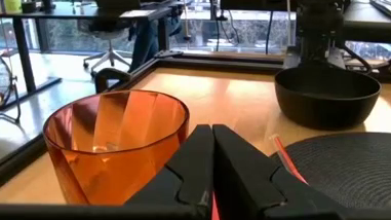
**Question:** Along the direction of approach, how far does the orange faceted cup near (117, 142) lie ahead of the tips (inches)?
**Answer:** 3.0 in

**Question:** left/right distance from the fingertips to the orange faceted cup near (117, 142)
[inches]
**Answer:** 1.8 in left

